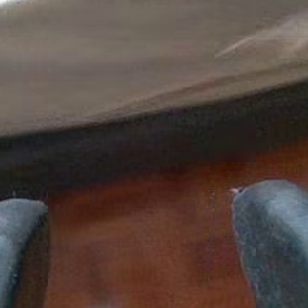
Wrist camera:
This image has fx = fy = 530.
pixel column 251, row 64 camera range (cm): 41.5
distance from camera to the floor @ column 170, row 261 (cm): 67.7
pixel column 237, row 37 distance from lens (cm): 37.5
estimated depth of pixel column 268, row 235 (cm): 8.4
distance from camera to pixel column 252, row 243 (cm): 9.4
which nearer pixel column 120, row 38 vs pixel column 263, row 244: pixel column 263, row 244
pixel column 250, row 50 depth (from camera) (cm): 39.7
the floor @ column 170, row 261 distance from pixel column 268, row 235 (cm): 60.6
